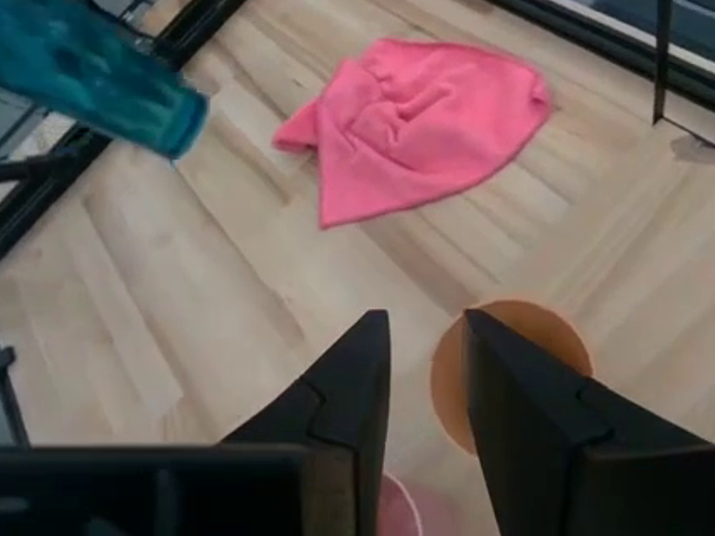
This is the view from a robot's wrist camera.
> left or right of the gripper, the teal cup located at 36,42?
left
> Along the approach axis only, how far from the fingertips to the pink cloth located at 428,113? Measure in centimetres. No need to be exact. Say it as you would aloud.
forty-four centimetres
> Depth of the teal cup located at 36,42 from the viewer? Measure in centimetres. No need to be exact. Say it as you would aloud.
thirty-six centimetres
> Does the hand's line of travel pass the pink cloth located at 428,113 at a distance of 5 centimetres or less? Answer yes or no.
yes
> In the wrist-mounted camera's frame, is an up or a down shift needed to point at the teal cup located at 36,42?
up
